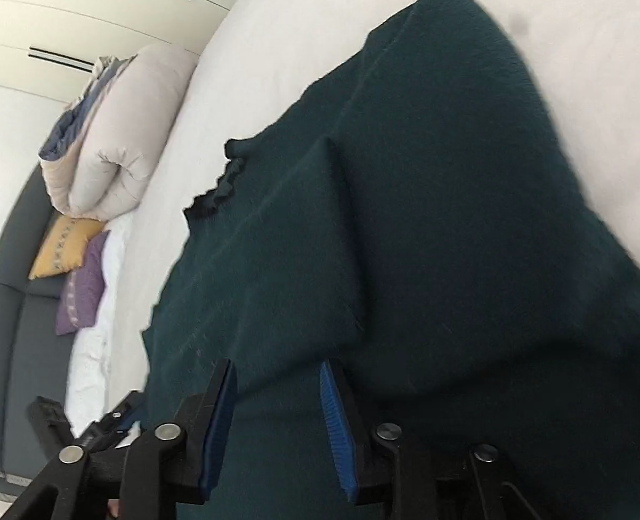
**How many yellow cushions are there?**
One

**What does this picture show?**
A two-jawed gripper is held over a dark green cloth spread on a bed, with bedding and small cushions in the background.

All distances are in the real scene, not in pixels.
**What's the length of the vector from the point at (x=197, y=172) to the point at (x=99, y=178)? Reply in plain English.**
Around 0.760 m, point to point.

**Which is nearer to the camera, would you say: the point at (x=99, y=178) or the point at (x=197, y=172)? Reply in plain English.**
Closer: the point at (x=197, y=172)

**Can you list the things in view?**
A dark green cloth, a bed with a pale cover, a rolled duvet, a yellow cushion, a purple cushion, a grey headboard and a black gripper with blue pads.

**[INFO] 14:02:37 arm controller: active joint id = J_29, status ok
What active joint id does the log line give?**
J_29

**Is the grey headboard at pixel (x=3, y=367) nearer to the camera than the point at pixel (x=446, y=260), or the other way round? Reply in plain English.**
That's the point at pixel (x=446, y=260).

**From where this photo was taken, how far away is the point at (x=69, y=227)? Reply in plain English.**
About 1.123 m from the camera.

